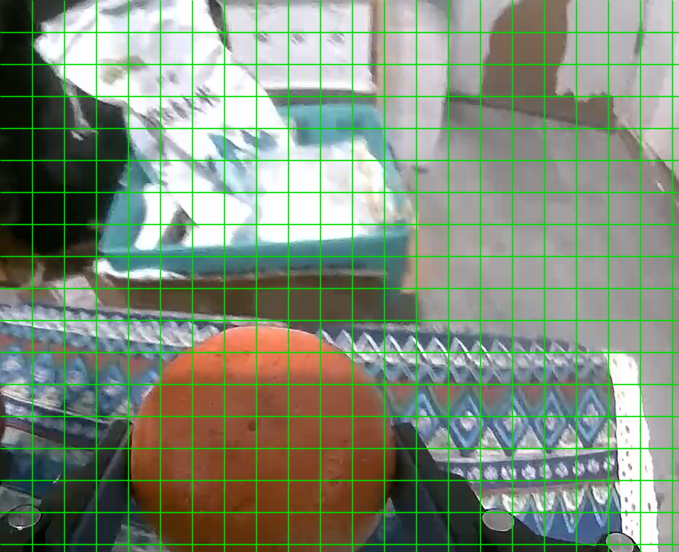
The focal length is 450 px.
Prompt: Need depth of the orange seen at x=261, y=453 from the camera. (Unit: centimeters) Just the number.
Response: 8.7

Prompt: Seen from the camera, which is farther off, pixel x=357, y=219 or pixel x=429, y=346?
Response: pixel x=357, y=219

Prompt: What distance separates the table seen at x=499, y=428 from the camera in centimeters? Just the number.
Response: 31.5

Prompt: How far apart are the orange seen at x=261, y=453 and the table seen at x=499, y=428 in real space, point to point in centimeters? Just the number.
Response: 27.9

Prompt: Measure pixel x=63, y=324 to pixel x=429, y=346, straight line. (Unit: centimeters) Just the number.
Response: 31.5

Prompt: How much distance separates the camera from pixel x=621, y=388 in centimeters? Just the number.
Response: 31.4

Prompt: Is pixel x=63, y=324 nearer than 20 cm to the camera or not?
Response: No

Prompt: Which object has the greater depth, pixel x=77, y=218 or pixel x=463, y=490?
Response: pixel x=77, y=218

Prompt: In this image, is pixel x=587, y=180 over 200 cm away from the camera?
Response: No

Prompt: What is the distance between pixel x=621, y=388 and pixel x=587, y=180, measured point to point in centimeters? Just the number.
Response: 109.0

